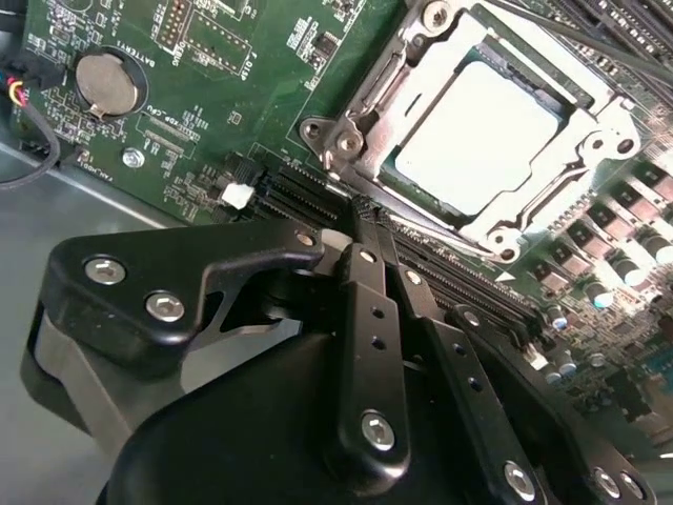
Operator: The surface at (577, 295) vs the surface at (449, 189): is the first one nearer the camera?
Robot: No.
Operator: From the camera, how far is the surface at (123, 197)? Round it.
Robot: Around 16 centimeters.
Operator: Can you tell me whether the surface at (637, 482) or the surface at (167, 41) is closer to the camera?
Robot: The surface at (637, 482).
Operator: Q: distance between the surface at (250, 141) and the surface at (449, 189)? Round it.
Robot: Around 7 centimeters.
Operator: In this picture, how far from the camera is the surface at (461, 219)? Round it.
Robot: Around 16 centimeters.
